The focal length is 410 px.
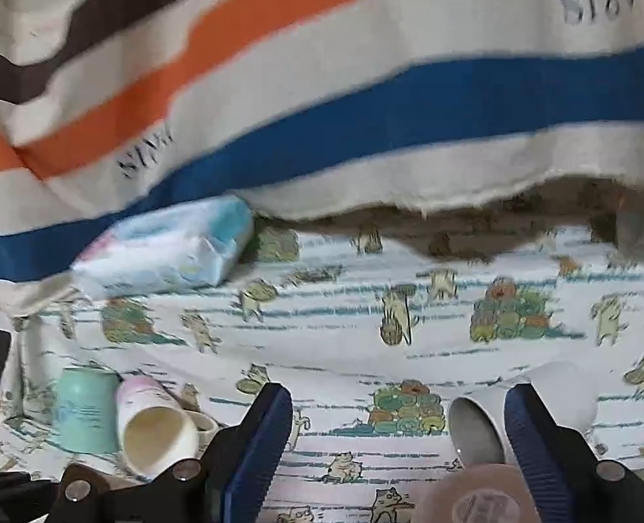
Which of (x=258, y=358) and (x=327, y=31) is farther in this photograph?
(x=258, y=358)

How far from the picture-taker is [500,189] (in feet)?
0.90

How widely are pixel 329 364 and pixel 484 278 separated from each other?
0.16 metres

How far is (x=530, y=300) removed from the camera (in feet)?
1.02

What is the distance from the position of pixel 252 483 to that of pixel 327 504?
24.6 centimetres

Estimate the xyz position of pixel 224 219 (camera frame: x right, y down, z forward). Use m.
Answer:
(-0.100, -0.043, 0.405)

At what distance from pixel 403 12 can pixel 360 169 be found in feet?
0.47

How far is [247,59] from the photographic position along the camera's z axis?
0.34m

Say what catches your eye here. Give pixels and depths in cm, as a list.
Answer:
- striped cloth (366, 40): 29.2 cm

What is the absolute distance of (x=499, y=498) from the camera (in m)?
0.16

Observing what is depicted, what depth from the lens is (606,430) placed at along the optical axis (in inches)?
11.54

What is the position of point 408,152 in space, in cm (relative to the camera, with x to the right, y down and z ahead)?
(6.3, -8.2, 29.0)

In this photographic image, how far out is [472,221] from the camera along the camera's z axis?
16.35 inches

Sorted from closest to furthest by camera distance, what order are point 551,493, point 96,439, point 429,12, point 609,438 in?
1. point 551,493
2. point 429,12
3. point 609,438
4. point 96,439

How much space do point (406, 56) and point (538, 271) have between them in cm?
20.7

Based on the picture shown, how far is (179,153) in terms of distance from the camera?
426mm

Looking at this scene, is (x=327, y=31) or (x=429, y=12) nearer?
(x=429, y=12)

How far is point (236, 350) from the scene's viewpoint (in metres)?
0.38
